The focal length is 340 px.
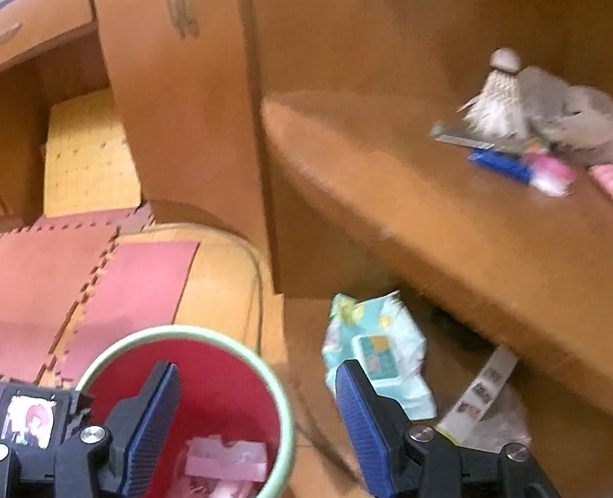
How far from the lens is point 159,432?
83mm

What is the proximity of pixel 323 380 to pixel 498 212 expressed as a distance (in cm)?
35.8

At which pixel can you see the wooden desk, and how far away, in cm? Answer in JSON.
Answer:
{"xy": [455, 239], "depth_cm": 15.8}

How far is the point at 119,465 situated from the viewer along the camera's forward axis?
0.059 meters

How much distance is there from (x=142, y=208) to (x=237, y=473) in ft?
2.909

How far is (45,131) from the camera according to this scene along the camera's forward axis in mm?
1020

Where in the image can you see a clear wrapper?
[488,406]

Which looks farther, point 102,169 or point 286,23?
point 102,169

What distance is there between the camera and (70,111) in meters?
0.994

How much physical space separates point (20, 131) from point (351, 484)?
145.6 cm

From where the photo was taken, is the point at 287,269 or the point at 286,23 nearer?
the point at 286,23

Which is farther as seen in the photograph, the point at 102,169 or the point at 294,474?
the point at 102,169

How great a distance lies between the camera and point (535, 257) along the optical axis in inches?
5.85

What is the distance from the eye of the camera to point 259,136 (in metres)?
0.403

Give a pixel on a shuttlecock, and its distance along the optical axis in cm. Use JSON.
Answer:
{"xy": [497, 100], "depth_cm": 25.5}

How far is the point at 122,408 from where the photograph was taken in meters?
0.079

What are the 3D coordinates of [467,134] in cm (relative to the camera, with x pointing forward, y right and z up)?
(26.0, 13.9, 9.9)

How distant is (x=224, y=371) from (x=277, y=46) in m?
0.369

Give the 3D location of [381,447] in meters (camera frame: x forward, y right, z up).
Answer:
(0.074, 0.020, -0.049)

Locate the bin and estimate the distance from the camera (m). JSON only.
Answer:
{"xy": [215, 378], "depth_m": 0.396}

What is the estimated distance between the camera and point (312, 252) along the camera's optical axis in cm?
50.9
